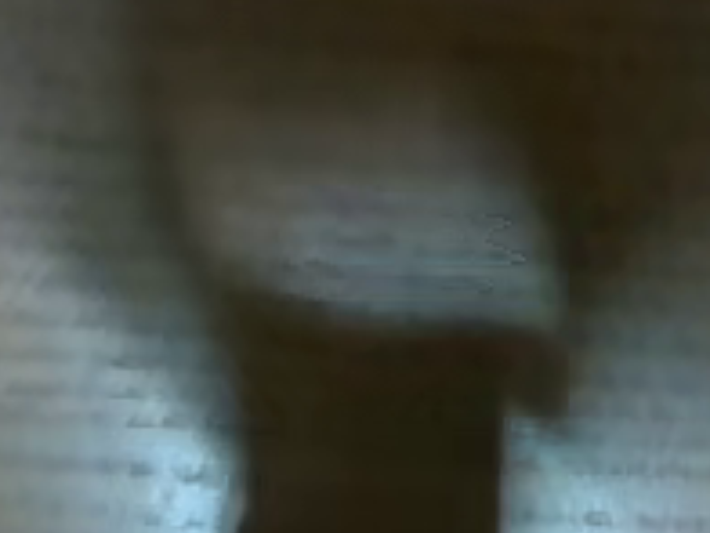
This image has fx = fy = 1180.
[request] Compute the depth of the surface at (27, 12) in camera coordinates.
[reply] It's 10.2 cm away.
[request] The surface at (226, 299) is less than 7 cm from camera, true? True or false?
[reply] false
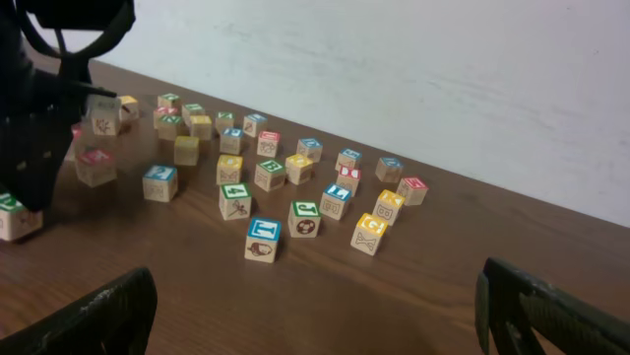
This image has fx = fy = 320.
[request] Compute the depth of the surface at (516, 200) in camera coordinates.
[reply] It's 55.7 cm away.
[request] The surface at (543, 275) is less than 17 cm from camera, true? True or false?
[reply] false
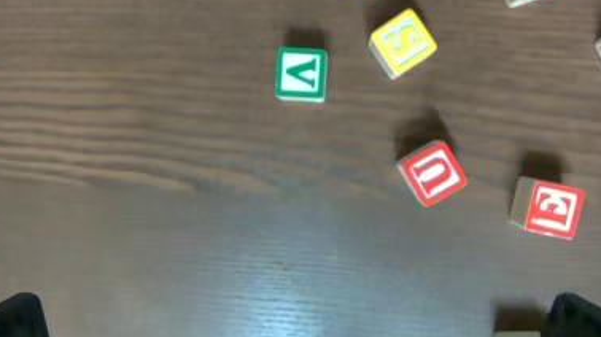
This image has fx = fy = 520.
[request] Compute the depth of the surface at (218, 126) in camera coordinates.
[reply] It's 35.2 cm away.
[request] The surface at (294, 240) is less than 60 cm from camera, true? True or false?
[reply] true
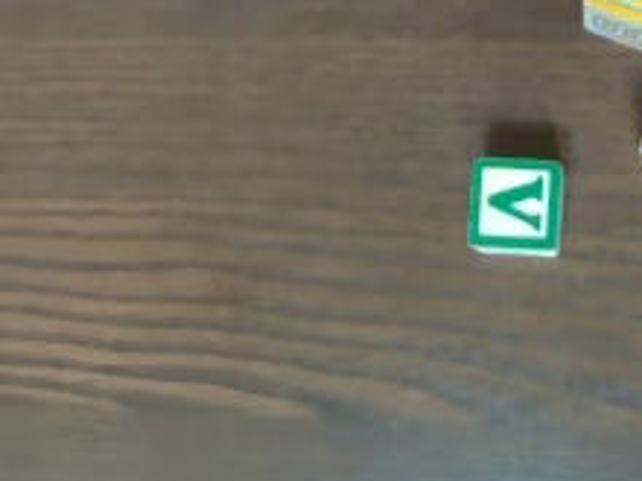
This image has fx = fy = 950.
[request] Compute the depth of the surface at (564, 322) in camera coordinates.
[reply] It's 33.5 cm away.
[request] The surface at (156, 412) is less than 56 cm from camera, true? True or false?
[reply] true
